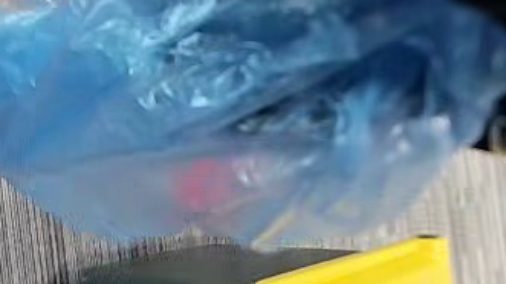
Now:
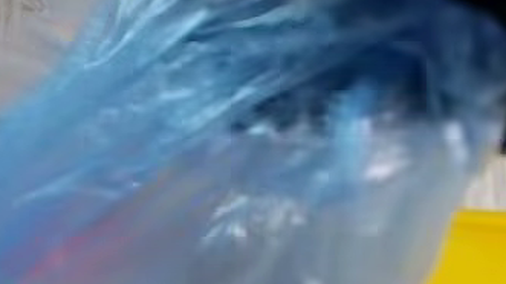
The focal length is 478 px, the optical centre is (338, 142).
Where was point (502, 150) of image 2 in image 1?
on the gripper
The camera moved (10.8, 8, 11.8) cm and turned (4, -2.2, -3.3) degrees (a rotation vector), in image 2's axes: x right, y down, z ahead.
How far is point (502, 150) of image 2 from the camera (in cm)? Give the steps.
Match in image 1: it moves with the camera, so can't triangulate
Depth ≈ 10.6 cm
